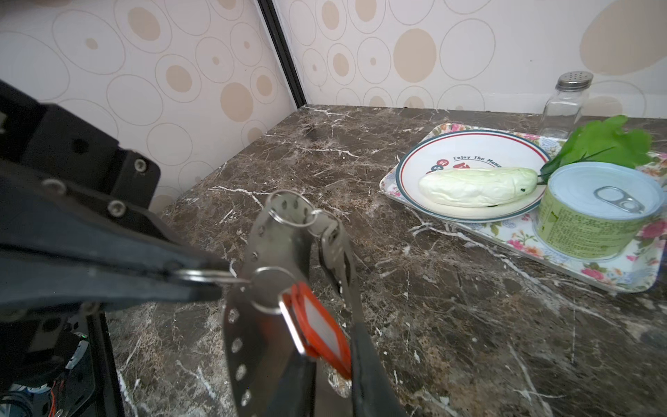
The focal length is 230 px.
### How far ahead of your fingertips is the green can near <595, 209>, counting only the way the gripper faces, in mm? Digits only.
127

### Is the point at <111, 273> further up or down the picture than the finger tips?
up

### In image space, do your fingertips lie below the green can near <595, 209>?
yes

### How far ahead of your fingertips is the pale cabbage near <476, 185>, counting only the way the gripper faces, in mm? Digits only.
205

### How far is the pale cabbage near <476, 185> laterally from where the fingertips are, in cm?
17.4 to the right

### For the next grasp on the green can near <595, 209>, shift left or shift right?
right

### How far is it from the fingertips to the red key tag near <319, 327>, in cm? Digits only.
1.7

